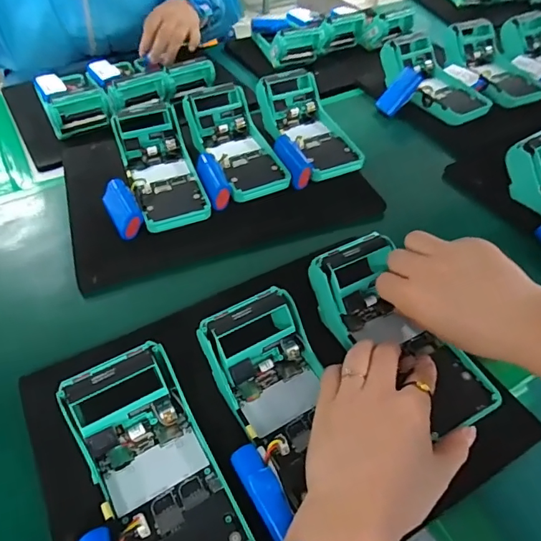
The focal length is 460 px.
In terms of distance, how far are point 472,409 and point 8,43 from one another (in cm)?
84.2

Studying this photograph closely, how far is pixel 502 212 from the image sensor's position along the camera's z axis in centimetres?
52.9

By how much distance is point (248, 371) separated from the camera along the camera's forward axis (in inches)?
13.90

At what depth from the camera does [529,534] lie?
1.093 ft

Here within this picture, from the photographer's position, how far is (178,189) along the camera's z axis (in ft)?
1.731

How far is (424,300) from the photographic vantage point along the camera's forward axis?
1.089 feet

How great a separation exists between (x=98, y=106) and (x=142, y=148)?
14.2 centimetres

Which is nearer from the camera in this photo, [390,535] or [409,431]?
[390,535]

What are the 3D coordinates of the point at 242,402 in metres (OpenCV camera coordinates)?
(-0.022, 0.102, 0.355)

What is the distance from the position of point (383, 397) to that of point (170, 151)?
39.7 cm

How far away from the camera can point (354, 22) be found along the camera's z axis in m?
0.801

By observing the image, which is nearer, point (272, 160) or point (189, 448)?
point (189, 448)

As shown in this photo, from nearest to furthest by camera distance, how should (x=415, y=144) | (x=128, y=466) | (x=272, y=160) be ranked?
(x=128, y=466) < (x=272, y=160) < (x=415, y=144)

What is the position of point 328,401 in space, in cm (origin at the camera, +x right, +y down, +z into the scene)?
(4.1, 9.2, 32.3)

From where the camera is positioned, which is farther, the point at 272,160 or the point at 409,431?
the point at 272,160

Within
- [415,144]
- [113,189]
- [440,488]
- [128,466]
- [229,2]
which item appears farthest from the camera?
[229,2]

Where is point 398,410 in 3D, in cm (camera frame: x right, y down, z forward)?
(8.3, 9.1, 29.9)

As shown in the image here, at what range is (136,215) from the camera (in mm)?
476

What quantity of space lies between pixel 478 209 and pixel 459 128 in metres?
0.160

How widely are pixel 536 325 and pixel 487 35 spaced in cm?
62.0

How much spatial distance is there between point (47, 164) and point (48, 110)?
2.78 inches

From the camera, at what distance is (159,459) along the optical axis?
0.328 metres

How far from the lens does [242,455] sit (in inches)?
12.11
